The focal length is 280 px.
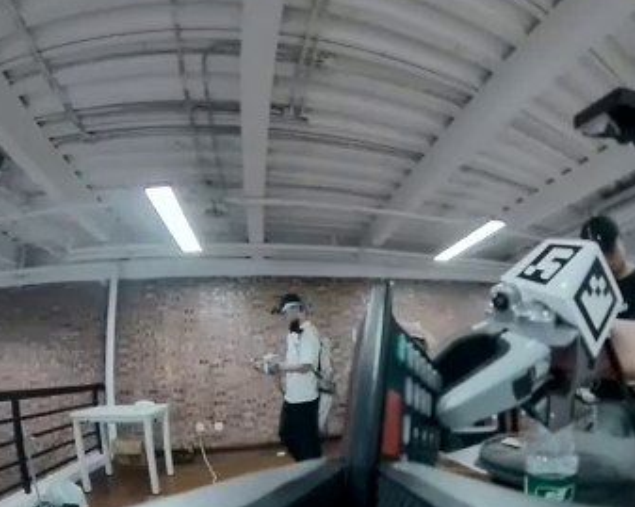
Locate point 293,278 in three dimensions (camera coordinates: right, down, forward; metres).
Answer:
(-0.348, 0.338, 4.034)

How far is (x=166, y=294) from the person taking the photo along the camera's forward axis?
3.56 metres

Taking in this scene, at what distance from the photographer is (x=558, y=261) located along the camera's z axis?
7.70 inches

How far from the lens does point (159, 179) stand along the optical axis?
9.066 feet

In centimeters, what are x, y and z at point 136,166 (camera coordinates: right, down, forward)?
(-167.6, -86.7, 252.6)

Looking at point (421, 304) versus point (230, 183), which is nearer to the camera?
point (230, 183)

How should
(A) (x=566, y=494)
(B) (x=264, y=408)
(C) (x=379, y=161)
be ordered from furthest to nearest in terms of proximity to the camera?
(B) (x=264, y=408)
(C) (x=379, y=161)
(A) (x=566, y=494)

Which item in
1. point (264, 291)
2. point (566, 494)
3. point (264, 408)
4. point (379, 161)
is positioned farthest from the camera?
point (264, 291)

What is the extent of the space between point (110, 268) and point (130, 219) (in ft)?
2.47

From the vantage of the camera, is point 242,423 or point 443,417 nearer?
point 443,417

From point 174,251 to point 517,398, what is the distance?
3823mm

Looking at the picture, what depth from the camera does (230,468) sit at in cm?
242.0

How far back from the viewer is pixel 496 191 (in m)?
3.13

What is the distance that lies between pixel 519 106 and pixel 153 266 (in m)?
4.16

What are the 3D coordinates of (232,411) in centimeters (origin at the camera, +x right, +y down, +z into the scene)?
(-111.9, 192.6, 314.5)

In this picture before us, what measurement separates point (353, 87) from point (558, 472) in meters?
2.29

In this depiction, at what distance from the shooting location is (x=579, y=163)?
242.9 cm

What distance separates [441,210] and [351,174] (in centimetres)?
145.6

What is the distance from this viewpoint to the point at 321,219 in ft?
12.29

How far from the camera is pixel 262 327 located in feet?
12.04

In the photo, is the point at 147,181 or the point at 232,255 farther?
the point at 232,255

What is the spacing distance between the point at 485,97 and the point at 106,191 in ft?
11.52

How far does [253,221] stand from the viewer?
10.006 ft
